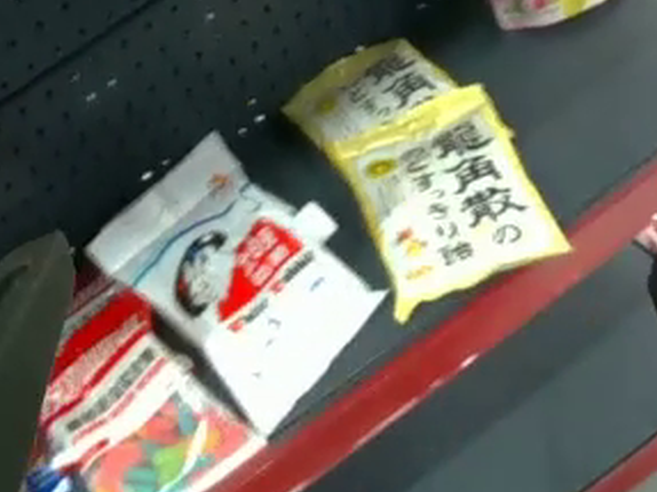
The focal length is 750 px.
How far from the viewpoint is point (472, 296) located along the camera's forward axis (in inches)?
21.89

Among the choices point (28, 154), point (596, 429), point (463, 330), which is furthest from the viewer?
point (596, 429)

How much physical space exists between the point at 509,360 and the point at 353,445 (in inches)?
17.58

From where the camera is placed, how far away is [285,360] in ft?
1.80

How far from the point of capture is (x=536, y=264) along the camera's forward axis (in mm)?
559

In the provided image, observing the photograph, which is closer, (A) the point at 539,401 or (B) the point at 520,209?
(B) the point at 520,209

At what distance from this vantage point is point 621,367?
35.65 inches

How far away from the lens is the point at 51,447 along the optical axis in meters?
0.56

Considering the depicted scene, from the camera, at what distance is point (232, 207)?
0.61 metres

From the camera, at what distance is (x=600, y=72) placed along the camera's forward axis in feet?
2.18

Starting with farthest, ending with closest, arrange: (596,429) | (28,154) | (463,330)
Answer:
1. (596,429)
2. (28,154)
3. (463,330)

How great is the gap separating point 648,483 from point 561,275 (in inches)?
18.84

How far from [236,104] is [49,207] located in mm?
195

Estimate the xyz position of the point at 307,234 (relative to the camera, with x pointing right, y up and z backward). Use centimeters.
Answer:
(-1.7, 0.8, -59.8)

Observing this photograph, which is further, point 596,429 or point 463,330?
point 596,429

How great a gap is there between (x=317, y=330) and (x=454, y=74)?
11.55 inches

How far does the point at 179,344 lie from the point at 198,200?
12.1cm

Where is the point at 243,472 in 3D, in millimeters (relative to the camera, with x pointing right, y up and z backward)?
(-60, -161, -524)

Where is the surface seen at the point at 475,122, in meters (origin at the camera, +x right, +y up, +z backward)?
(0.120, 0.100, -0.633)

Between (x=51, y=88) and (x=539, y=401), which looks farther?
(x=539, y=401)

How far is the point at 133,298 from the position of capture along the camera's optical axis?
59.7cm

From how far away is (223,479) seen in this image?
0.52 meters

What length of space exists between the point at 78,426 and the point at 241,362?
0.425 feet
